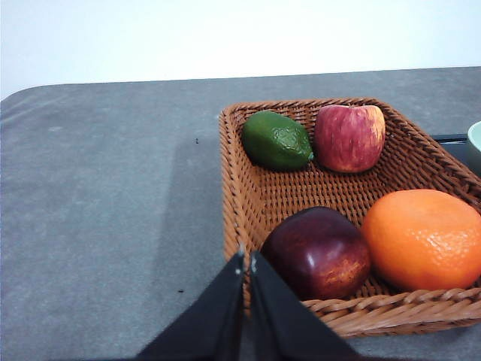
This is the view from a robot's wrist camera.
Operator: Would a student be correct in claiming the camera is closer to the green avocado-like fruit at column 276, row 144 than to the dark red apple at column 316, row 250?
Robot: No.
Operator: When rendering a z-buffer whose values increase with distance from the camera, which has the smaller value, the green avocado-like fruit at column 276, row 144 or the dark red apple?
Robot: The dark red apple.
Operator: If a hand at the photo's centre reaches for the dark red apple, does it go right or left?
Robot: Right.
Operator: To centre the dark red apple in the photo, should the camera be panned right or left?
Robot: Right.
